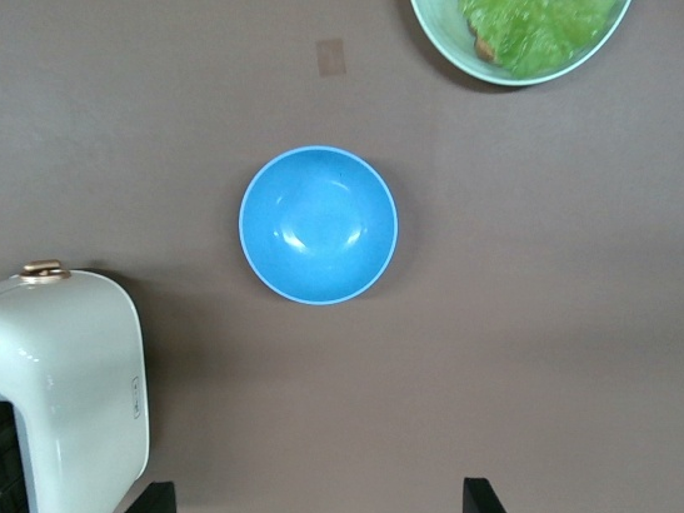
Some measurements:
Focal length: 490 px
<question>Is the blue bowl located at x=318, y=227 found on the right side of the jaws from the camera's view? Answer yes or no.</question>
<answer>no</answer>
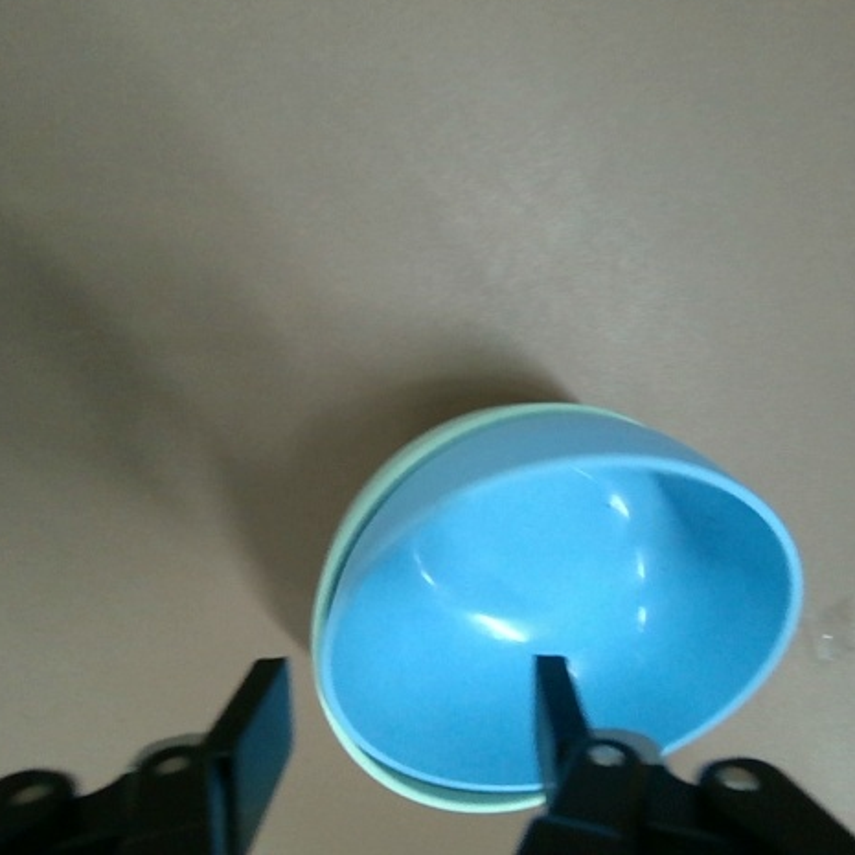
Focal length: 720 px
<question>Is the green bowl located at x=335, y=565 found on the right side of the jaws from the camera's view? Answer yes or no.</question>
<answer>no</answer>
